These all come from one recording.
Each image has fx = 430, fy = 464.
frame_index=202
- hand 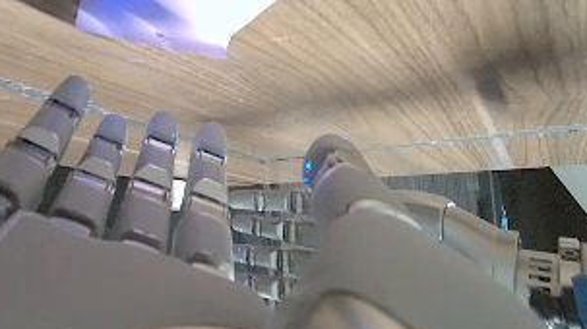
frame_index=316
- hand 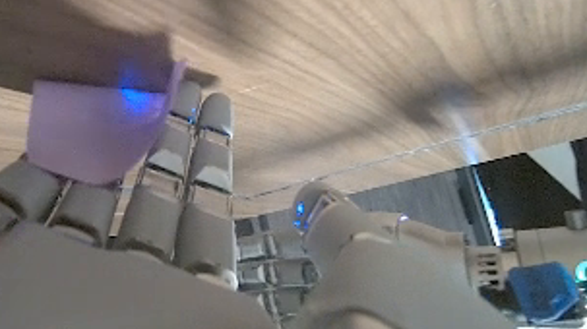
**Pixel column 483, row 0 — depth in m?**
approx. 0.15 m

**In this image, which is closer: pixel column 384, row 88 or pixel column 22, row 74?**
pixel column 22, row 74

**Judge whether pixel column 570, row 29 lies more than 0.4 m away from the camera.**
no

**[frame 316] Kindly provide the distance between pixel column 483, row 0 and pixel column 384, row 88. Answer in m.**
approx. 0.05 m

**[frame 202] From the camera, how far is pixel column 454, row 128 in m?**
approx. 0.40 m

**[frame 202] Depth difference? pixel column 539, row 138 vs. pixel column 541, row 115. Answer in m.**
approx. 0.08 m

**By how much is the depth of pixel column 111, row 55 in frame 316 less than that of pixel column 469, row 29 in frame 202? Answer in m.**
0.11 m

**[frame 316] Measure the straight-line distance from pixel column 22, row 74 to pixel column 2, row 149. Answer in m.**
approx. 0.06 m

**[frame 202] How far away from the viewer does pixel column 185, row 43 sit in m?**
approx. 0.21 m

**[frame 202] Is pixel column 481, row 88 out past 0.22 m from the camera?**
yes

